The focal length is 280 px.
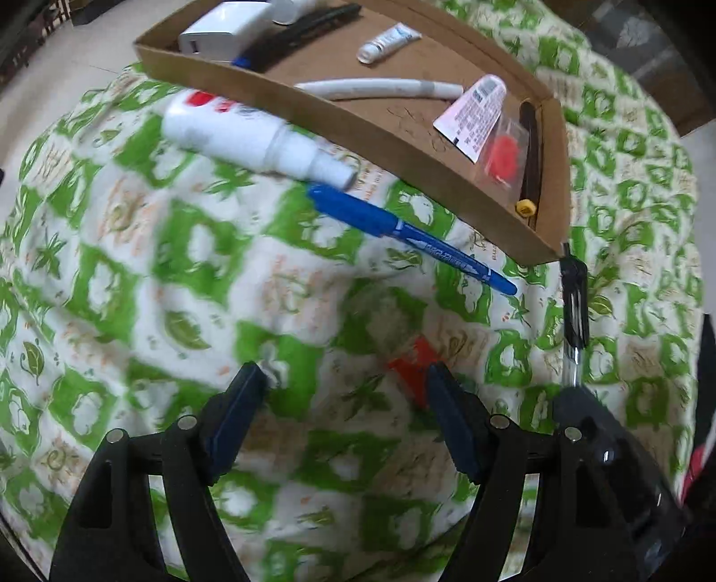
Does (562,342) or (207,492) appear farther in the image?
(562,342)

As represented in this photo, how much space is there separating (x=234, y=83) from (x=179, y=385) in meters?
0.147

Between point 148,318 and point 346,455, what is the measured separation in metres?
0.110

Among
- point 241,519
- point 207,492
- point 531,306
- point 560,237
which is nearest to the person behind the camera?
point 207,492

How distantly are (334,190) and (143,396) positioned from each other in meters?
0.133

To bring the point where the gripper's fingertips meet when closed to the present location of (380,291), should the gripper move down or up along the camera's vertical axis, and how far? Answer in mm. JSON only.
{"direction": "up", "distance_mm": 36}

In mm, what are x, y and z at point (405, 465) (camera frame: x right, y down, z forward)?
(31, 89, 122)

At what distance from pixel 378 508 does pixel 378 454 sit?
3.4 centimetres

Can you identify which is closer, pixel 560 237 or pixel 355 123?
pixel 355 123

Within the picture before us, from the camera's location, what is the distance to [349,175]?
0.413 feet

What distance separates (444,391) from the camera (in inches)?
3.60

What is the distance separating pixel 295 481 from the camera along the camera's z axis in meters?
0.105

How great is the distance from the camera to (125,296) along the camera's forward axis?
0.094m

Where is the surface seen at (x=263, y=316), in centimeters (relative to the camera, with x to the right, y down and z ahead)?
(-3.5, 0.9, 11.4)

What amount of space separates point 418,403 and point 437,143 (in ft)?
0.501

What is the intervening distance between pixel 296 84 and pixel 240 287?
0.125 meters

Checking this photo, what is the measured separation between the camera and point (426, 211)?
0.144 meters

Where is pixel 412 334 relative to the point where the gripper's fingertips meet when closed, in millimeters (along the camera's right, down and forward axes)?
(34, -15, 2)

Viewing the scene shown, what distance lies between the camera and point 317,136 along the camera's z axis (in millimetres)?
131

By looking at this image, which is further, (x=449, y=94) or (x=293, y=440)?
(x=449, y=94)

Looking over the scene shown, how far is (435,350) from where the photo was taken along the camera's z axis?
135 millimetres

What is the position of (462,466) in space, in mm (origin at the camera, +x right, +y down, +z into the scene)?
(35, 51, 65)

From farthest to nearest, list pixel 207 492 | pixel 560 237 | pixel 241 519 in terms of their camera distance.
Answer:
pixel 560 237 > pixel 241 519 > pixel 207 492

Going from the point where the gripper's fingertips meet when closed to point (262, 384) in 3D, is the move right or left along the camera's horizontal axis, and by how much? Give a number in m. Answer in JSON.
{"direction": "left", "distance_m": 0.034}

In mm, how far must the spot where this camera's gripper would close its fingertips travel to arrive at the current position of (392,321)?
31

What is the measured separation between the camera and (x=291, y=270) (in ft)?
0.393

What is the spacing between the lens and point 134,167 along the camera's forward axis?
0.306 ft
